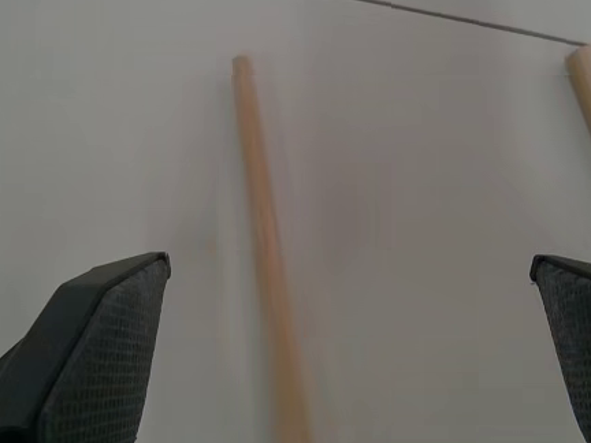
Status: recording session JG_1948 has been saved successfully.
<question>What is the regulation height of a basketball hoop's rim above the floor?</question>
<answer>The regulation height of a basketball rim is 10 feet, or approximately 3.05 metres.</answer>
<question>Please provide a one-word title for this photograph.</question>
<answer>Sticks</answer>
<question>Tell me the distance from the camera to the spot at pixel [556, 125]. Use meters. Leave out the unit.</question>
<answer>0.15</answer>
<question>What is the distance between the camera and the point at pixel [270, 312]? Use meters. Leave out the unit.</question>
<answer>0.13</answer>
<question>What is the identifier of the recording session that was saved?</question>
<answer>The identifier of the saved recording session is JG_1948.</answer>
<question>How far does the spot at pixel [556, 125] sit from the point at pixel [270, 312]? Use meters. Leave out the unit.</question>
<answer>0.09</answer>
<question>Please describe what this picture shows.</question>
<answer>A slender wooden stick lies on a pale surface between two dark gripper fingers, with the end of another wooden piece visible at the right edge.</answer>
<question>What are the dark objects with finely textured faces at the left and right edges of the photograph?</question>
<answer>They are the fingers of a gripper.</answer>
